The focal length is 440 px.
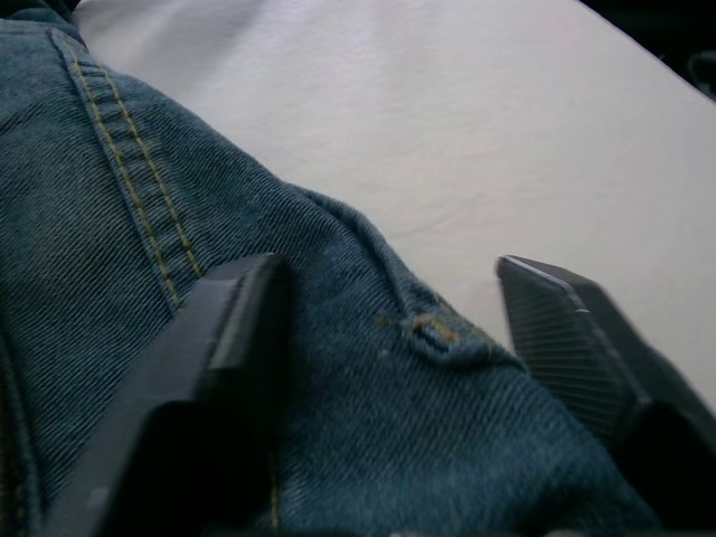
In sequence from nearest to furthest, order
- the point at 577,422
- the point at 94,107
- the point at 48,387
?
the point at 577,422
the point at 48,387
the point at 94,107

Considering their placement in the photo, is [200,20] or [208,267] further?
[200,20]

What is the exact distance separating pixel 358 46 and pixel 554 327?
0.15 metres

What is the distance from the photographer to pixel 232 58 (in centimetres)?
18.9

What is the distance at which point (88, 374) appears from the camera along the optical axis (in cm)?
8.8

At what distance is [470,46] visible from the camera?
0.567 feet

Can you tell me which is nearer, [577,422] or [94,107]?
[577,422]

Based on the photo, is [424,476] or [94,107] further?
[94,107]

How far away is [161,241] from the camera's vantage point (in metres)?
0.10

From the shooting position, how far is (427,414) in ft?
0.24

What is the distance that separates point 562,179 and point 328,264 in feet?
0.26

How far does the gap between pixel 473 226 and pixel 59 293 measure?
0.337 ft

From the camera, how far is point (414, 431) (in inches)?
2.84

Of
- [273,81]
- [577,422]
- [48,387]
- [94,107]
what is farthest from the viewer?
[273,81]

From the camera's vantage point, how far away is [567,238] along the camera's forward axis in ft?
0.38

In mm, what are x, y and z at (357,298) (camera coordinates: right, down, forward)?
(0, 6, 89)

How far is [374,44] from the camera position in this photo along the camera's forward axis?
18.2cm

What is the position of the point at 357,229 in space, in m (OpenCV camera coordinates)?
(0.000, -0.010, 0.118)

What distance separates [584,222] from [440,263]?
42 millimetres

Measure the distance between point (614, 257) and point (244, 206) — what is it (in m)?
0.09

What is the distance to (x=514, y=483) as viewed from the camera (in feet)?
0.20

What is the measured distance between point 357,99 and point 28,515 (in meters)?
0.15

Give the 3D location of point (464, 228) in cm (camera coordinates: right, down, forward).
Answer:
(3.0, -1.1, 12.1)
